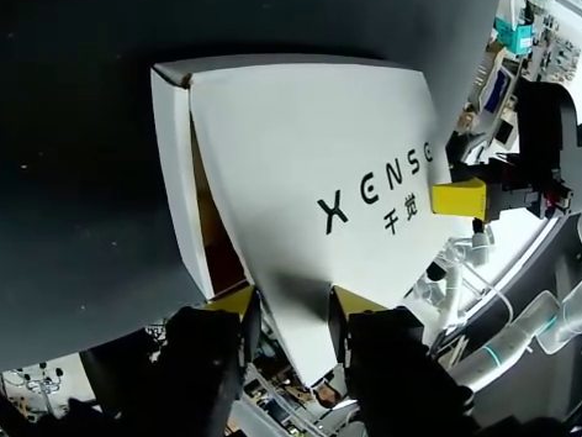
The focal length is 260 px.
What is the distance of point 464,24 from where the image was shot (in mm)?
249

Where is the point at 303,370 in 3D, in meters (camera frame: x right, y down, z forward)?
(0.007, 0.084, 0.125)

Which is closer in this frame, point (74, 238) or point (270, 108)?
point (270, 108)

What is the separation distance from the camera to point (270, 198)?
94 mm

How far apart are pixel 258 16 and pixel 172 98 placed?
0.074 metres

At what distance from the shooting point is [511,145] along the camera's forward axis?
2.942 metres

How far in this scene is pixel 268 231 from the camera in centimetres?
9.6

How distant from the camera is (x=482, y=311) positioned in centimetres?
385.2

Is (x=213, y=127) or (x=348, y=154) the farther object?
(x=348, y=154)

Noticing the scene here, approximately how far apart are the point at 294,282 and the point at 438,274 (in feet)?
6.342

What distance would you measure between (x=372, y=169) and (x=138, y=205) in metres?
0.131

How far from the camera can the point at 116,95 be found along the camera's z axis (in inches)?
3.42

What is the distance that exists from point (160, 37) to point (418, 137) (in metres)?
0.162

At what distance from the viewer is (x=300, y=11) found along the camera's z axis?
11.5 cm

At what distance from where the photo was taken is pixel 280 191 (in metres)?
0.096

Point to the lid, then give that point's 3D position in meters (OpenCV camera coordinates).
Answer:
(307, 177), at (0.007, -0.016, 0.102)

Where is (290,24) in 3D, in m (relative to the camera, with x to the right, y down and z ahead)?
(-0.001, -0.110, 0.118)

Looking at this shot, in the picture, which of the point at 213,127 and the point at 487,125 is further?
the point at 487,125
